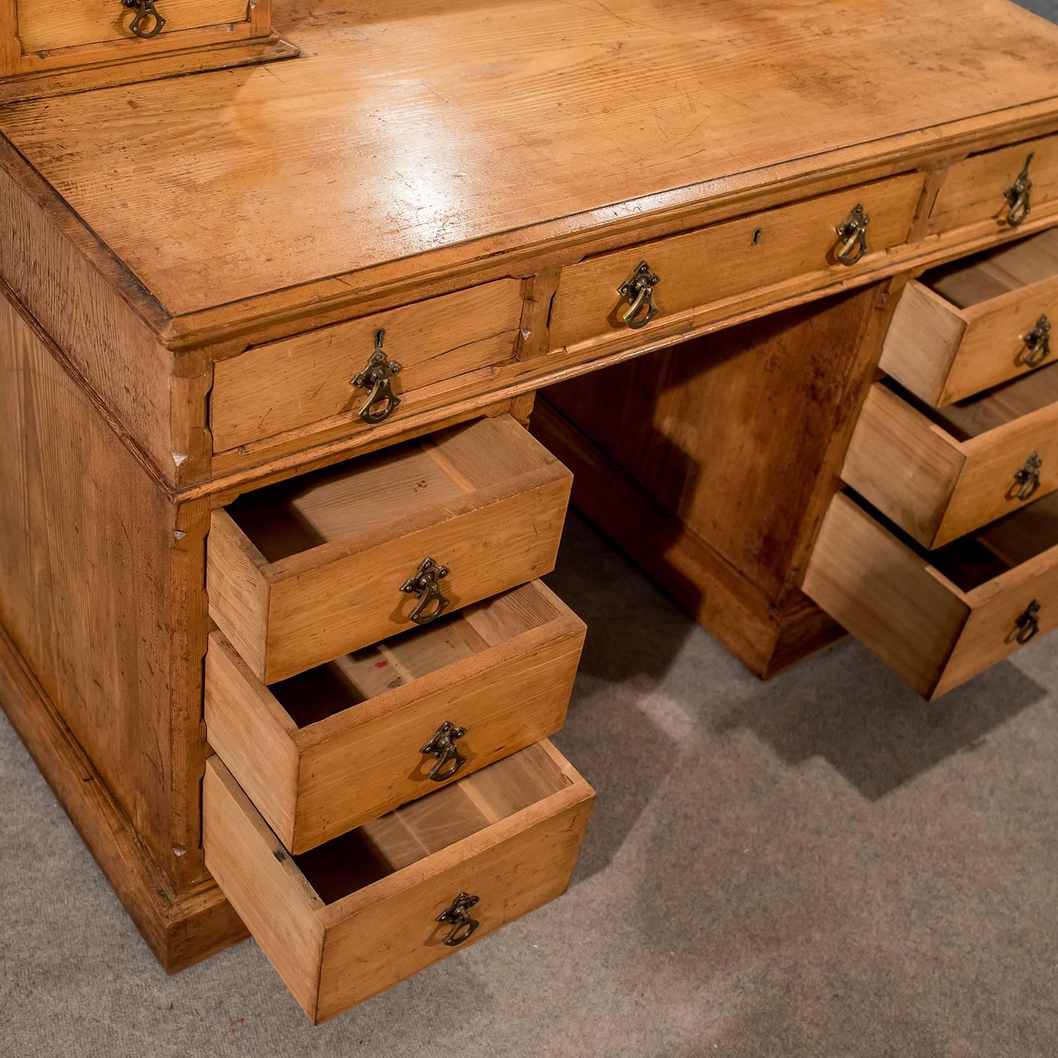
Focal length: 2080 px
Query: Could you tell me how long the brass drop handle seen at (378, 383) is in the real world (feet)?
Result: It measures roughly 0.3 ft.
Query: The upper drawer section seen at (729, 259) from the light pine drawer box seen at (396, 875), distance (feet)?
Result: Somewhere around 2.5 ft.
Query: Could you tell me whether the brass drop handle seen at (378, 383) would fit into a gap 0.055 ft wide?
Result: no
